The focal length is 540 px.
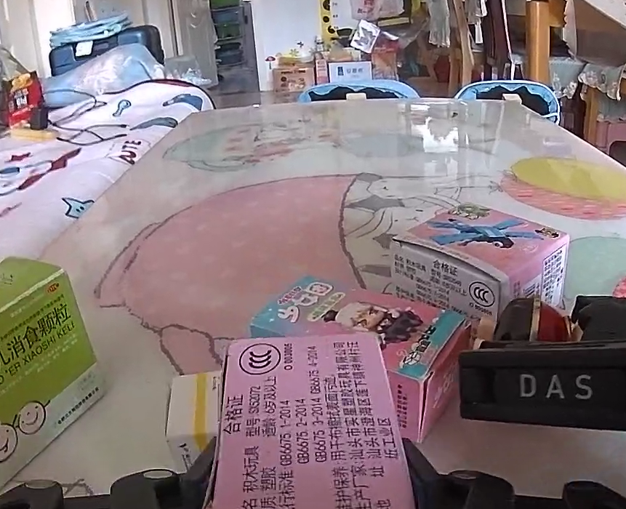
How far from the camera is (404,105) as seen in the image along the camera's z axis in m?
0.84

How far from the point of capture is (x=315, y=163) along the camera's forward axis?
1.897 ft

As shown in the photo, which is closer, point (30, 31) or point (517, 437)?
point (517, 437)

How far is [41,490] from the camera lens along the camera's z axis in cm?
8.1

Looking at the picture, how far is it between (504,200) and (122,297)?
12.67 inches

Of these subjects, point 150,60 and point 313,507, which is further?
point 150,60

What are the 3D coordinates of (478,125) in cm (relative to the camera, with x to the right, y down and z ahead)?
(22.6, -18.3, 71.0)

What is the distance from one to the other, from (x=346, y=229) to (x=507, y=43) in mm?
1803

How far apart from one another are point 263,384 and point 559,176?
48.0 cm

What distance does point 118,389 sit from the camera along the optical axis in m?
0.25

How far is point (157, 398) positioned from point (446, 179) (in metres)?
0.36

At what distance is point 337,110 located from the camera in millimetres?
836

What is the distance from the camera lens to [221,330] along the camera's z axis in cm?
29.5

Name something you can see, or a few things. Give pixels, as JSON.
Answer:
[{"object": "small white-and-yellow box", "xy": [192, 417]}, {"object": "pink-and-teal cartoon-printed box", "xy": [365, 331]}]

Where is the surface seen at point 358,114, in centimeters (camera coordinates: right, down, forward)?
(6.7, -21.3, 79.7)

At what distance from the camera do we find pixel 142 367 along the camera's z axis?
268 mm

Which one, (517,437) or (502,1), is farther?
(502,1)

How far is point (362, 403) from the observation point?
0.12m
